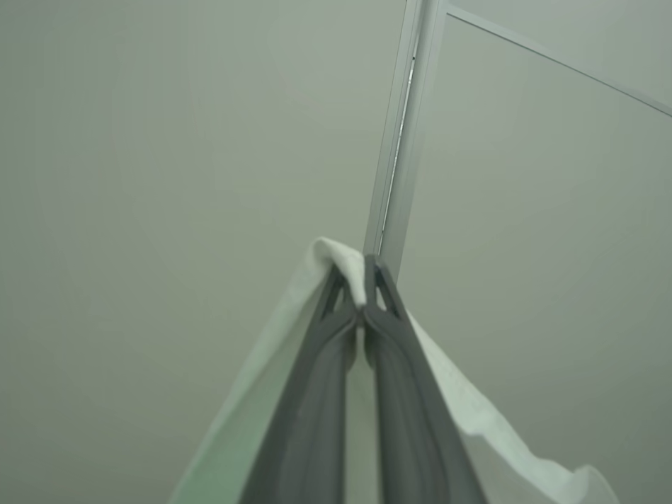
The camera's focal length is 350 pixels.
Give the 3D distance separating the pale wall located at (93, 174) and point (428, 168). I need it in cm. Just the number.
46.8
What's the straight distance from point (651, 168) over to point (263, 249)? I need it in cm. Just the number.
76.6
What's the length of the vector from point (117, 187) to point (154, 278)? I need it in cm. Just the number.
12.8
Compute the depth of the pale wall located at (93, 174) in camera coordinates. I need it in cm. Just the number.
46.3
